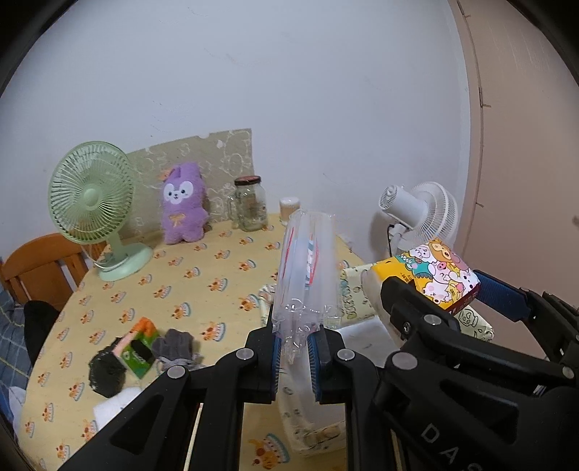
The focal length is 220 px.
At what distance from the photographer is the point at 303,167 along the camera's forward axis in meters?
0.675

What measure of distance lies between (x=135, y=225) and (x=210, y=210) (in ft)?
0.871

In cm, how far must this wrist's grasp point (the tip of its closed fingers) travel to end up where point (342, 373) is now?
6.4

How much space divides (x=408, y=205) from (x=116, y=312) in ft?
2.660

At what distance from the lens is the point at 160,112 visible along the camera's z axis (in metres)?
0.468

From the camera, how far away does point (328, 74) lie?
54.0 cm

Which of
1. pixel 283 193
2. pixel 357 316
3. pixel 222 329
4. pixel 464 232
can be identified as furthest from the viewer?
pixel 464 232

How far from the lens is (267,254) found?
0.480m

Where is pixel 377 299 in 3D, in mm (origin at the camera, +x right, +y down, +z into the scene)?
(48, 25, 116)

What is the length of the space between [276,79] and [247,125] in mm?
177

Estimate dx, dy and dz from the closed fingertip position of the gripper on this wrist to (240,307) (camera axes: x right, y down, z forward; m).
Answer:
(-0.081, 0.050, 0.210)

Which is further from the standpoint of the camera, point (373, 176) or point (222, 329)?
point (373, 176)

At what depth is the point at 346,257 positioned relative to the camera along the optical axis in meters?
0.457

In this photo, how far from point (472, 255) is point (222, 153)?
49.13 inches

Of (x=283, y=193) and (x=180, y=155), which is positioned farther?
(x=283, y=193)

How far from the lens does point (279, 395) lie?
0.403ft

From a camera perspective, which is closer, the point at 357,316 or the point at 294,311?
the point at 294,311

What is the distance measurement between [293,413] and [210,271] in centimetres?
36.9

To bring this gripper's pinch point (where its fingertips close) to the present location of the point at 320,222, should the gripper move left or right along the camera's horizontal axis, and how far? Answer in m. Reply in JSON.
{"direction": "right", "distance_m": 0.019}

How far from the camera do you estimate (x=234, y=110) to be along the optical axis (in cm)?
53.5

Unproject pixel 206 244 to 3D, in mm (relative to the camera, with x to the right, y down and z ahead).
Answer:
(-219, -24, 545)

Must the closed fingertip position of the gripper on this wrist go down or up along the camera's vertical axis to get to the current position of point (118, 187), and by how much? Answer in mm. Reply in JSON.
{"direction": "up", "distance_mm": 172}

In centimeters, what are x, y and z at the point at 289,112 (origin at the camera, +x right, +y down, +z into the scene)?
(-0.8, -42.6, 58.0)

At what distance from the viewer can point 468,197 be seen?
2.800ft

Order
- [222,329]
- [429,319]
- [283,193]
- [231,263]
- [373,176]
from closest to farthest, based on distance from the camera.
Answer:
[429,319]
[222,329]
[231,263]
[283,193]
[373,176]

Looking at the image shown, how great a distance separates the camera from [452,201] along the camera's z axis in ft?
1.891

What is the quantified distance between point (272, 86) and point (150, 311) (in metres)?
0.659
